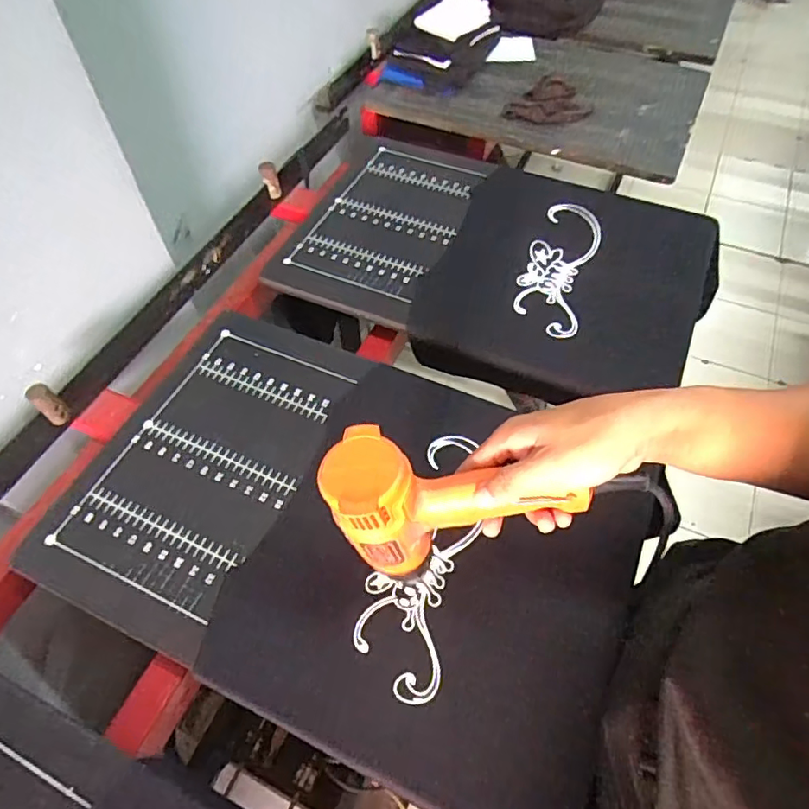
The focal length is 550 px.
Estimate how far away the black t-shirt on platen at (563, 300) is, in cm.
82.8
